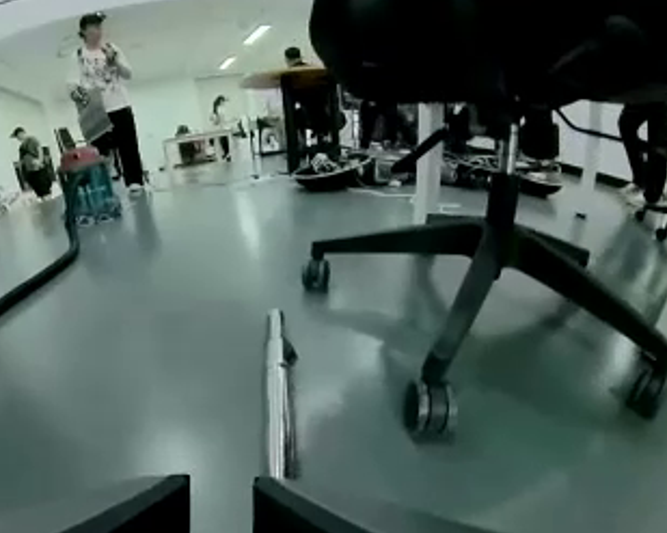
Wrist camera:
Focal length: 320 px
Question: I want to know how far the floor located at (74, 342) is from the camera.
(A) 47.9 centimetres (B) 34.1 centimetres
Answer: (A) 47.9 centimetres

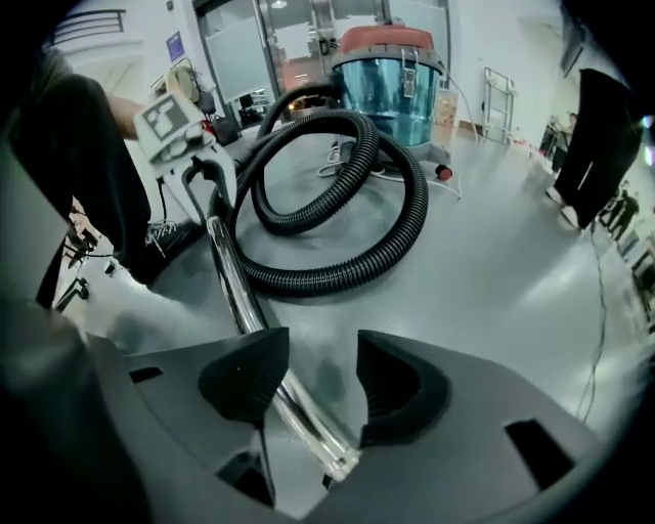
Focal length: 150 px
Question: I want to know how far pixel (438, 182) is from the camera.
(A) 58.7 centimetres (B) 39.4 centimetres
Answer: (B) 39.4 centimetres

